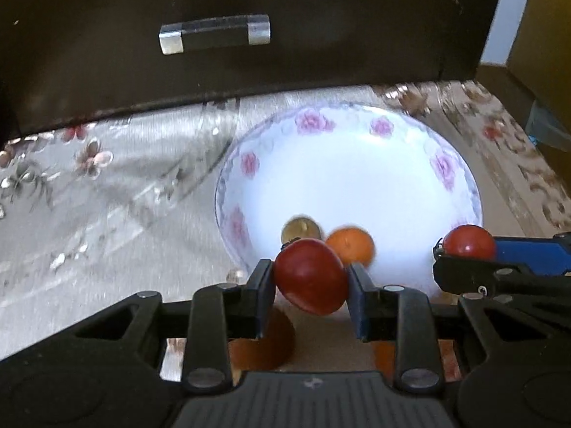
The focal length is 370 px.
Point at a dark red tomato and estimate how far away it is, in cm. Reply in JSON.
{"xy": [310, 274], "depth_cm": 13.6}
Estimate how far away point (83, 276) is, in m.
0.212
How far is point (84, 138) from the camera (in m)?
0.287
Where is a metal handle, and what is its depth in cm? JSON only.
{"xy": [234, 29], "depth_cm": 26.0}
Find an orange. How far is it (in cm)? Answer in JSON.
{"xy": [353, 246], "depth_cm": 21.1}
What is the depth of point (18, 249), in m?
0.214
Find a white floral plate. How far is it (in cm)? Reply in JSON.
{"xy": [378, 170], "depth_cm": 27.9}
